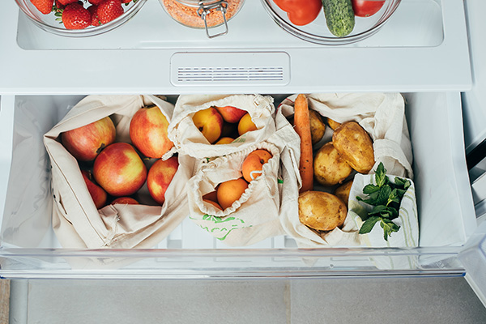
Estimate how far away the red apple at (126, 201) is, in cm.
78.6
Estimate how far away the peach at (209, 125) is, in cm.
78.4
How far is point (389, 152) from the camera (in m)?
0.741
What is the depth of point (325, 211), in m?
0.720
